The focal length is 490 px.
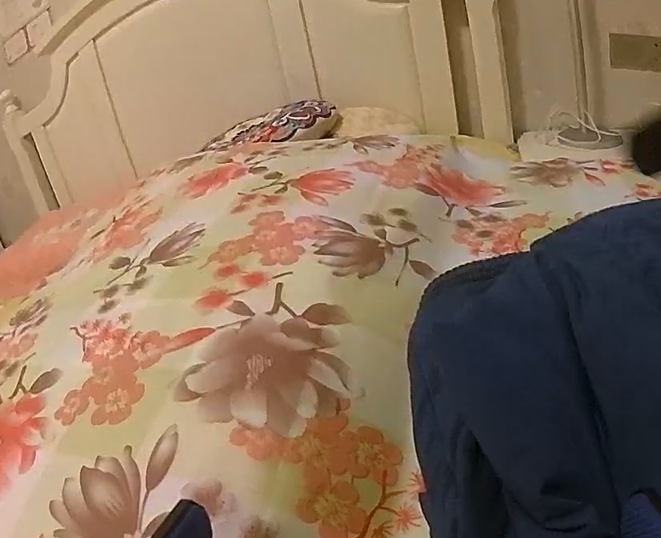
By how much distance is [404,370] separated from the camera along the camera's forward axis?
0.790 ft

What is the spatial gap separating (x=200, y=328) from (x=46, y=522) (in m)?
0.123

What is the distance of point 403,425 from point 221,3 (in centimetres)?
119.8

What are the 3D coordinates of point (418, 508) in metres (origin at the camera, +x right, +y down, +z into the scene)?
(0.033, 0.093, 0.176)

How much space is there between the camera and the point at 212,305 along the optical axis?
0.265 m

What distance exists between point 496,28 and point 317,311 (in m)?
0.967

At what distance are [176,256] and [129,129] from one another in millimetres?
1189

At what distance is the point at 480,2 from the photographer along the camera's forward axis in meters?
0.943

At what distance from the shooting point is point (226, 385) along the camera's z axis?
0.215m

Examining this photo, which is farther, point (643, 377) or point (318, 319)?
point (318, 319)

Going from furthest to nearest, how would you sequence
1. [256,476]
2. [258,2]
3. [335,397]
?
[258,2] > [335,397] > [256,476]

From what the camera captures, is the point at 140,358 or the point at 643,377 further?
the point at 140,358

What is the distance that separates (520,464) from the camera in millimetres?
108

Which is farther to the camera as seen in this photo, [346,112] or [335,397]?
[346,112]

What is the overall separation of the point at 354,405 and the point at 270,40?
3.656 feet

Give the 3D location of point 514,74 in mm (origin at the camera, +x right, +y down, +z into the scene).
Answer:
(405, -475, 1053)

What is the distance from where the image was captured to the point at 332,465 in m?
0.187

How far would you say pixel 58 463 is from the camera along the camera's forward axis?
0.638ft

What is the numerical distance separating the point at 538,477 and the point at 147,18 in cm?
139.8

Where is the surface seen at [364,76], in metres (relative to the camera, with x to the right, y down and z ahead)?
(0.065, -0.457, 1.116)

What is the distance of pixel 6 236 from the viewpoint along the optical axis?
1.757 m

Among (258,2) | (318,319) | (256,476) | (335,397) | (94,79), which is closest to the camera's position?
(256,476)

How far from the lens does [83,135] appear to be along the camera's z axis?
4.535 ft
